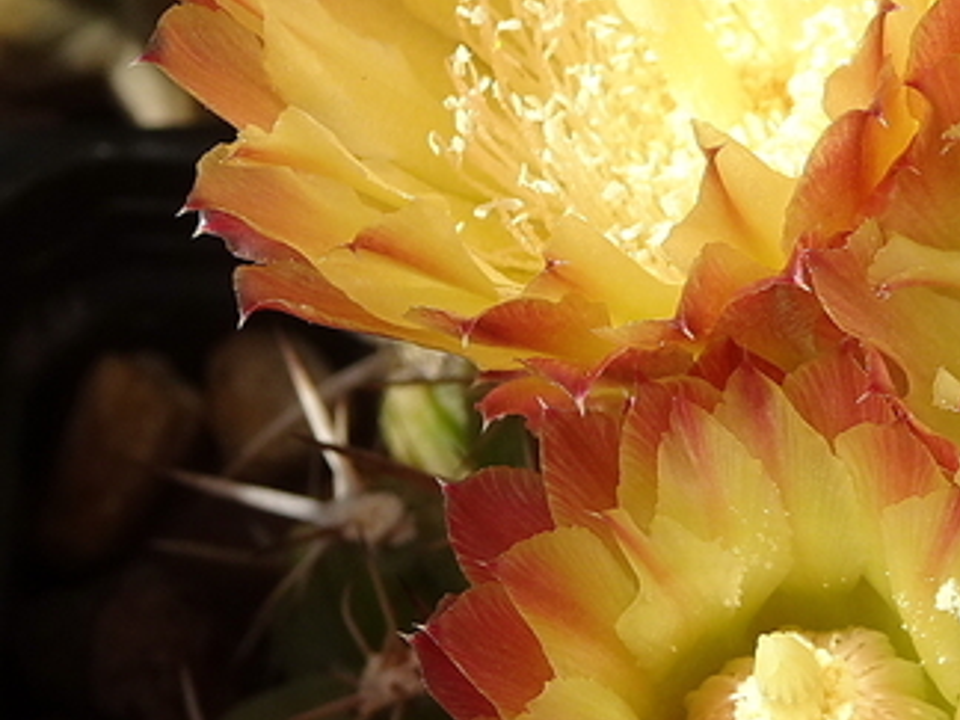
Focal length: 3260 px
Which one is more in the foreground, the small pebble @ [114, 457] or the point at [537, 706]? The point at [537, 706].
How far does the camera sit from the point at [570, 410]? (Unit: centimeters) 15.3 cm.
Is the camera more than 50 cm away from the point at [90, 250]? No.
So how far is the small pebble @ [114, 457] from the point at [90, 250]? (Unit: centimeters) 1.5 cm.
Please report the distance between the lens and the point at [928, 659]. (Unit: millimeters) 162 mm.
